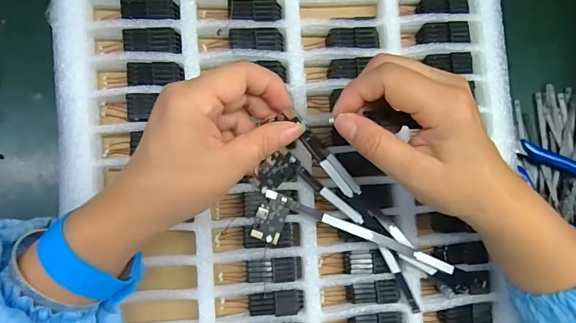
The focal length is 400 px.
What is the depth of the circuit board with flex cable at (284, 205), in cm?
29.4
